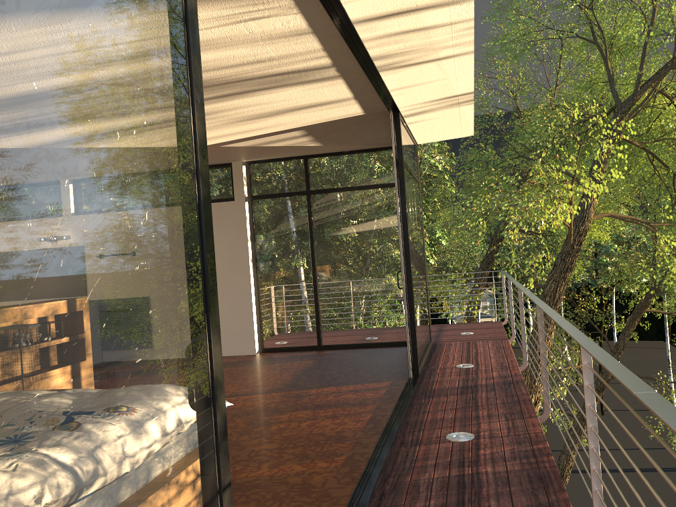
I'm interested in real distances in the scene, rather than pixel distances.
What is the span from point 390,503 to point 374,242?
4814mm

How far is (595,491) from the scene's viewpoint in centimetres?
229

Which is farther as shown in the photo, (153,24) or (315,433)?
(315,433)

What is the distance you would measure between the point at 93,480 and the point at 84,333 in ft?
0.72

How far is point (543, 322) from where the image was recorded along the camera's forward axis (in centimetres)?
390

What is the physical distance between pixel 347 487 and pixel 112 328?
7.70ft

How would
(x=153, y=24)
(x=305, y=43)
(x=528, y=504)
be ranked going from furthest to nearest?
(x=305, y=43), (x=528, y=504), (x=153, y=24)

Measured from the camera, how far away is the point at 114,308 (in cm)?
100

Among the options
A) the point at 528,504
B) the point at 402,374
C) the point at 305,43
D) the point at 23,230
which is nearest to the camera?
the point at 23,230

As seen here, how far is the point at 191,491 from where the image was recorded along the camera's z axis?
1.20m

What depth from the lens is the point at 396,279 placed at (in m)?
7.34

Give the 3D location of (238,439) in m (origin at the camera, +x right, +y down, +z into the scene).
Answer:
(-0.67, 1.25, 4.04)

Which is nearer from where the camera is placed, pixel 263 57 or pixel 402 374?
pixel 263 57

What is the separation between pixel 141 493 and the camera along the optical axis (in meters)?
1.04

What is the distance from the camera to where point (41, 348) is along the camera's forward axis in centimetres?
84

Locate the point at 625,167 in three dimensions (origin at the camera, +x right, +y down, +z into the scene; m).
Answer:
(3.86, -1.15, 7.70)

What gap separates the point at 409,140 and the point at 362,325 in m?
2.45

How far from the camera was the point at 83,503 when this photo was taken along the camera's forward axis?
895 mm

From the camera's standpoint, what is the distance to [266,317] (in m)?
7.72

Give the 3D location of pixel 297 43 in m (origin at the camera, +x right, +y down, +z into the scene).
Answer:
(-0.23, -1.24, 3.50)

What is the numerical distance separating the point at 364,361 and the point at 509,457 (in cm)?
337

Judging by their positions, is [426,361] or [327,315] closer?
[426,361]

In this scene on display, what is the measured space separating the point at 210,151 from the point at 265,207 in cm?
194
